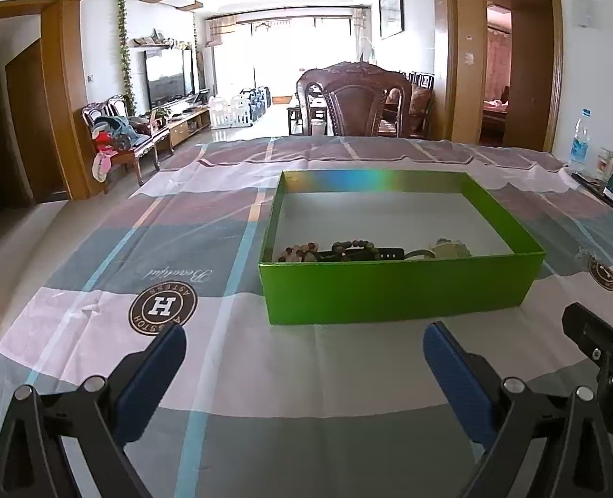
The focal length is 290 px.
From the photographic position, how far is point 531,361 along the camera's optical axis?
0.203 meters

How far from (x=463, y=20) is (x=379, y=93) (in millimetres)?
1568

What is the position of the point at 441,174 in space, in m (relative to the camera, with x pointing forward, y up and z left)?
(0.386, 0.108, -0.198)

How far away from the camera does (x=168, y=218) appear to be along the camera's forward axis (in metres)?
0.447

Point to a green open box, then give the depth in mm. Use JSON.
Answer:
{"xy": [399, 288], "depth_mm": 238}

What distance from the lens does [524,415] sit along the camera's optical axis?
0.164 feet

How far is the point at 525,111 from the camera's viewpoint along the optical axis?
7.371 feet

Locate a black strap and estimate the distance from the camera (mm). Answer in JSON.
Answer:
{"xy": [365, 253], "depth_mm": 312}

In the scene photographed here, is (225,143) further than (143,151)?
No

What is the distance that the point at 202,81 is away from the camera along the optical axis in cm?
489.2

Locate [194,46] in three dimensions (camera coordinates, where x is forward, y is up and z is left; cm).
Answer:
(431.8, 386.0, 214.6)

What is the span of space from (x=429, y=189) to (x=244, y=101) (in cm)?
485.2

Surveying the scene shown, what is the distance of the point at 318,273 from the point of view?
0.229 metres

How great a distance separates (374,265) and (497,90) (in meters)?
6.618

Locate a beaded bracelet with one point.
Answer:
[303, 252]

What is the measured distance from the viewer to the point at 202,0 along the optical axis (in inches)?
134.75

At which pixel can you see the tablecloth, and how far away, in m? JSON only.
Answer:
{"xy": [256, 414], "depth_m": 0.193}

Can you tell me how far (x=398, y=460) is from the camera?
157 millimetres

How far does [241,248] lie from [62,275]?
0.288 meters

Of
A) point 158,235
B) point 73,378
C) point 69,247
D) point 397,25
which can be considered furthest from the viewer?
point 397,25

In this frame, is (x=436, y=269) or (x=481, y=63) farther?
(x=481, y=63)
